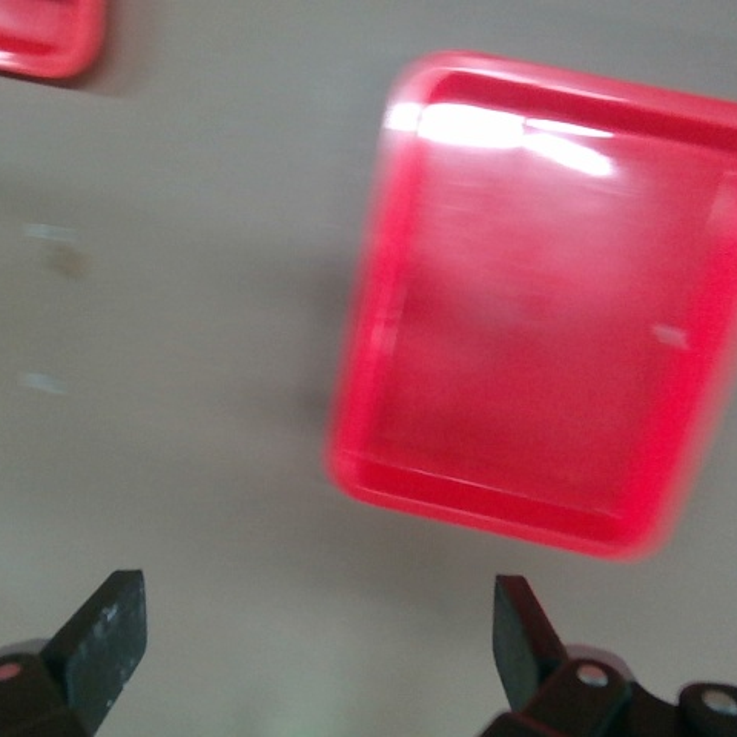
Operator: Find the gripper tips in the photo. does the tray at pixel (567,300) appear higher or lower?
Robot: Higher.
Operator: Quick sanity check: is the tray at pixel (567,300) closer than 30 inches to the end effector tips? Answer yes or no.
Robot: Yes.
